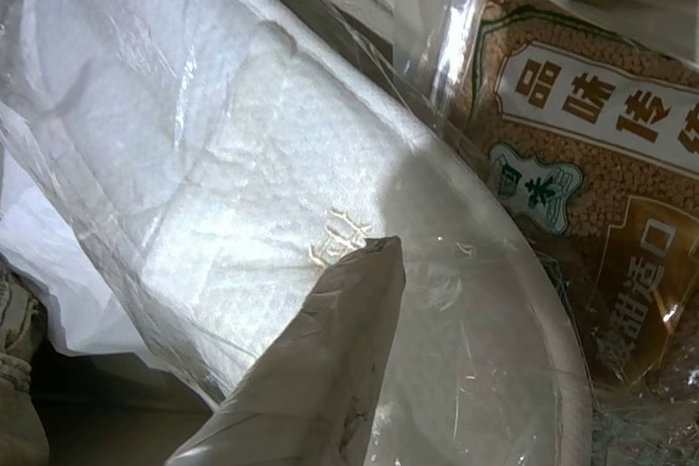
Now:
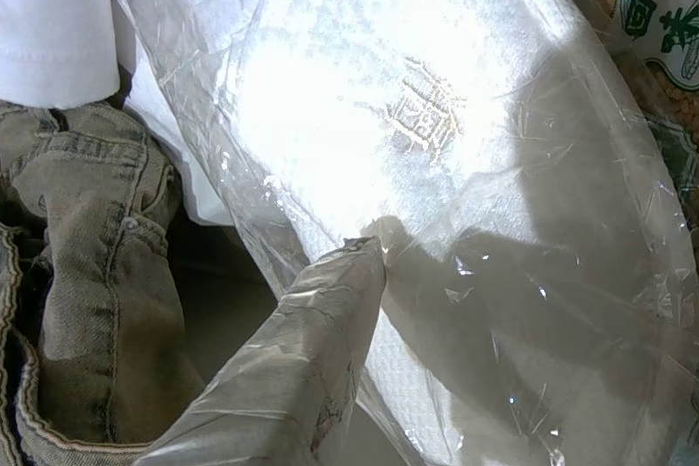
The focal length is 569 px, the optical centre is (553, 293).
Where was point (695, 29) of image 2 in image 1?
[552, 192]
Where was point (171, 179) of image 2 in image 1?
[36, 313]
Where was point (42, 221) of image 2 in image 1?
out of view
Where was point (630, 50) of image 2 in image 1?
[504, 205]
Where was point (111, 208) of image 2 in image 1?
out of view
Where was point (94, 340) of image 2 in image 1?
out of view
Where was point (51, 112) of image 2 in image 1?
out of view
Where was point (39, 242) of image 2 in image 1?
out of view
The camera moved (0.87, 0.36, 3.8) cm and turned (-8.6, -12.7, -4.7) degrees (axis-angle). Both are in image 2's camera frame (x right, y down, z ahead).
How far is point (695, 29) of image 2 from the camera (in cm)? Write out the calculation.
In image 1: (552, 192)
Lens distortion: small
With the camera's turn undone = (552, 192) rotated by (8.6, 12.7, 4.7) degrees = (695, 102)
Parallax in y = 102 − 29 = 73 px
Pixels from centre = 102 − 293 = -191 px
Depth = (focal length × move down − pixels from centre × move ahead) ÷ parallax = (569 × 0.36 − (-191) × 3.8) ÷ 73 = (204.84 − (-725.8)) ÷ 73 = 930.64 ÷ 73 = 12.7 cm
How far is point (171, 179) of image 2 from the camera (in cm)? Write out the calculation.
In image 1: (36, 313)
Lens distortion: small
With the camera's turn undone = (36, 313) rotated by (8.6, 12.7, 4.7) degrees = (230, 199)
Parallax in x = 230 − 171 = 59 px
Pixels from centre = 230 − 553 = -323 px
Depth = (focal length × move right − pixels from centre × move ahead) ÷ parallax = (569 × 0.87 − (-323) × 3.8) ÷ 59 = (495.03 − (-1227.4)) ÷ 59 = 1722.43 ÷ 59 = 29.2 cm
